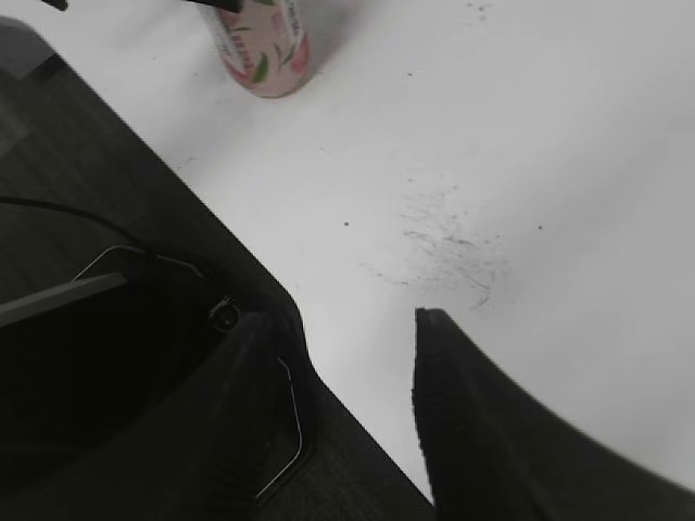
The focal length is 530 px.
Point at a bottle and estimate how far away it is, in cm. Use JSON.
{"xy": [262, 42], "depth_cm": 33.6}
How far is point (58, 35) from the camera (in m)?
0.432
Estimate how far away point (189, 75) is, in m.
0.420
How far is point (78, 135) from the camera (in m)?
1.151
